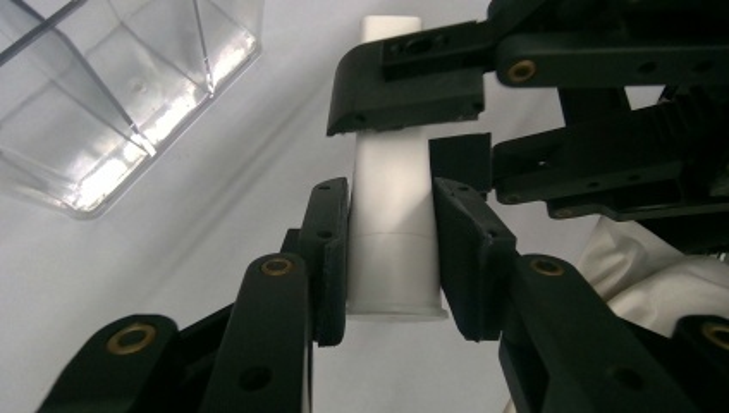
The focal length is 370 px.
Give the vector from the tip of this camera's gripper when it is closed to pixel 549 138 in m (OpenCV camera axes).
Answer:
(0.052, -0.025, 0.013)

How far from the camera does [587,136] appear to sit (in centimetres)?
11.9

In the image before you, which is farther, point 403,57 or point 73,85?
point 73,85

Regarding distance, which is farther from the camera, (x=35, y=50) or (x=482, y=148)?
(x=482, y=148)

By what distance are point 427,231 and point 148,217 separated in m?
0.14

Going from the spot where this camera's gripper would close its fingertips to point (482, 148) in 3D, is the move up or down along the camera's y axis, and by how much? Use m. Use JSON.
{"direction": "up", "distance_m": 0.021}

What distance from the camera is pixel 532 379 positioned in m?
0.07

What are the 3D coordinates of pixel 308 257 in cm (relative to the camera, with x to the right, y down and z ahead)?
(-1.2, 1.1, 7.8)

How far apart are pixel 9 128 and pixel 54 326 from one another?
0.330 ft

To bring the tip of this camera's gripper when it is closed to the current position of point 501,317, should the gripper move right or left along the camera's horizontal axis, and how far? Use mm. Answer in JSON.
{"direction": "right", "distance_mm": 19}

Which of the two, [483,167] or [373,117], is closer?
[373,117]

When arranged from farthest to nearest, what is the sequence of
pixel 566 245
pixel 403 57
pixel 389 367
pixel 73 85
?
pixel 566 245, pixel 389 367, pixel 73 85, pixel 403 57

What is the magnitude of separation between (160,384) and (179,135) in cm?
15.8

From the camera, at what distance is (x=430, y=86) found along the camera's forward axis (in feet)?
0.24

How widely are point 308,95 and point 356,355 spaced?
0.14m

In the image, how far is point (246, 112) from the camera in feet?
0.65

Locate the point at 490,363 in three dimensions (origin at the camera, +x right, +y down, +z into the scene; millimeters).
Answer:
(73, 91, 217)

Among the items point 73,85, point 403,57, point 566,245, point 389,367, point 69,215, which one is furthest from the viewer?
point 566,245

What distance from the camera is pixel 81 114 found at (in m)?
0.12

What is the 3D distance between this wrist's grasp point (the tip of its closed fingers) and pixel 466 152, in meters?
0.03

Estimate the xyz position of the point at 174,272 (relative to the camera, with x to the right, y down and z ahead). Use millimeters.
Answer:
(-89, 31, 174)

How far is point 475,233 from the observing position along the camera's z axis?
3.19 inches

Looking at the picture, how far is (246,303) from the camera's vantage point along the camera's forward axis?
63 mm

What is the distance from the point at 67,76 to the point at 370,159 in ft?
0.28

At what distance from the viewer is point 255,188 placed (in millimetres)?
193

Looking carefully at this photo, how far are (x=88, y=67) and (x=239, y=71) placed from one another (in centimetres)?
10.0

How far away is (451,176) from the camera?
0.12m
